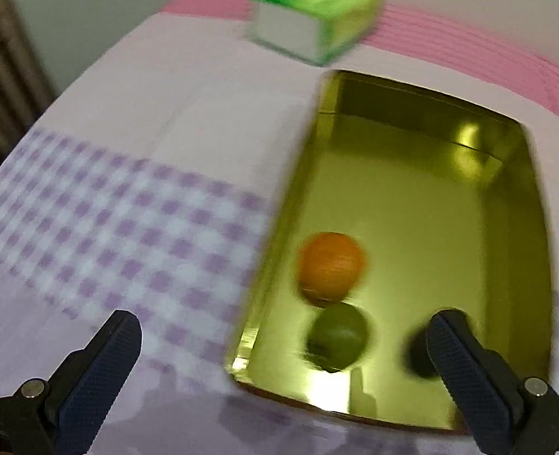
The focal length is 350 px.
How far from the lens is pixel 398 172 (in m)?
0.257

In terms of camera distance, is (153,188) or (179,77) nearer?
(153,188)

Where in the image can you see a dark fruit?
(419, 352)

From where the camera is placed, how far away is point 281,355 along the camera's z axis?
192 mm

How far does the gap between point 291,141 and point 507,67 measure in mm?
330

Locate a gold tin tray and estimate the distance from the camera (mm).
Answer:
[521,225], 216 mm

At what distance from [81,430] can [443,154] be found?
0.298 m

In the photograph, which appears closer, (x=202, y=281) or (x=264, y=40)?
(x=202, y=281)

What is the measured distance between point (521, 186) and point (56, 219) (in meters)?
0.373

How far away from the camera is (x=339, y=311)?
0.175 meters

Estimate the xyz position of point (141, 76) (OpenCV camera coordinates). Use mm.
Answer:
(-150, -161, 328)

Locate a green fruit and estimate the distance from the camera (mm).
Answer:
(338,338), 168 mm

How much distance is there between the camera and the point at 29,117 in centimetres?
85.2

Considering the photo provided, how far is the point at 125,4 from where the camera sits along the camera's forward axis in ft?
1.856

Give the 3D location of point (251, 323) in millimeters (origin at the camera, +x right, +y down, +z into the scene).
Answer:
(-14, 47, 166)

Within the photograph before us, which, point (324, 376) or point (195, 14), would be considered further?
point (195, 14)

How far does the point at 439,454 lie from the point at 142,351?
0.624 feet

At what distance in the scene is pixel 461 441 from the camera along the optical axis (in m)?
0.159

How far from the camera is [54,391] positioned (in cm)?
6.4

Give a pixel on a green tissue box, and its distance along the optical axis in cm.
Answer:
(315, 17), 28.6 cm

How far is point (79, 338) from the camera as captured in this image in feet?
0.636
